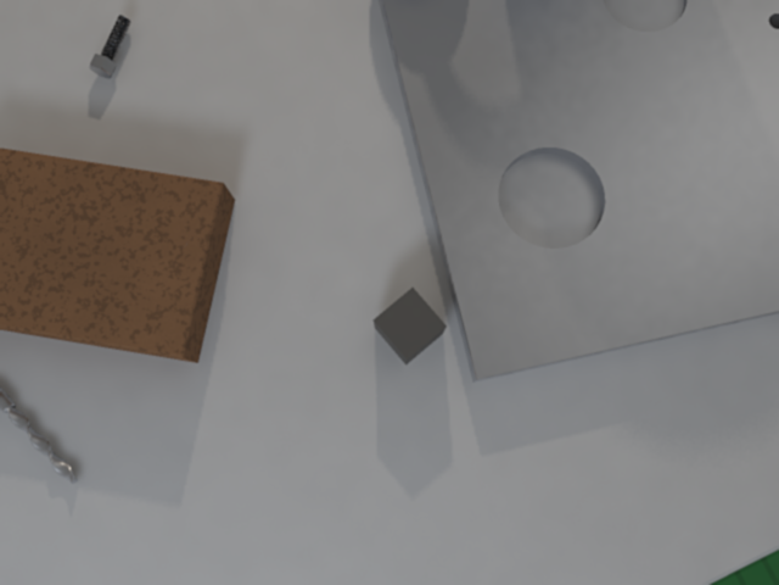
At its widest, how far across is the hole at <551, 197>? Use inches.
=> 1.7
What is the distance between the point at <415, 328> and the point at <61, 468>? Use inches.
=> 5.8
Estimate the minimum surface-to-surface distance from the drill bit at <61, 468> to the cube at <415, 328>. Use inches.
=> 5.1
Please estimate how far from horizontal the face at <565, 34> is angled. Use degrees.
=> 0
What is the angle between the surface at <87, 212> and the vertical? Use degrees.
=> 90
